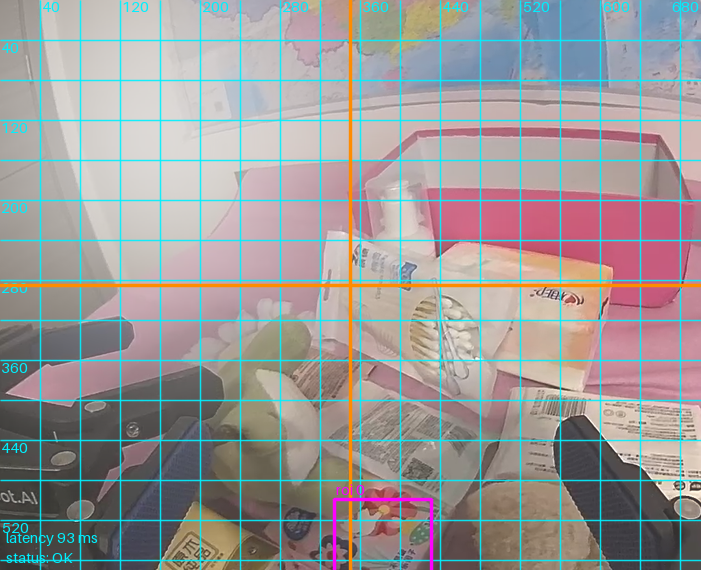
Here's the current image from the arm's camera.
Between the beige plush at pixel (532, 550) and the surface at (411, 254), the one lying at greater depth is the surface at (411, 254).
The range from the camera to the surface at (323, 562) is 15.1 centimeters.
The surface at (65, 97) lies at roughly 111.1 centimeters from the camera.
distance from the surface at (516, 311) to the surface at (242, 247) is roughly 35.4 centimeters
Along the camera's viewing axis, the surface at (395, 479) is 18.0 centimeters out.
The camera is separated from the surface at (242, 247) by 48.7 centimeters.
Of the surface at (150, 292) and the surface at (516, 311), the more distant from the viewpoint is the surface at (150, 292).
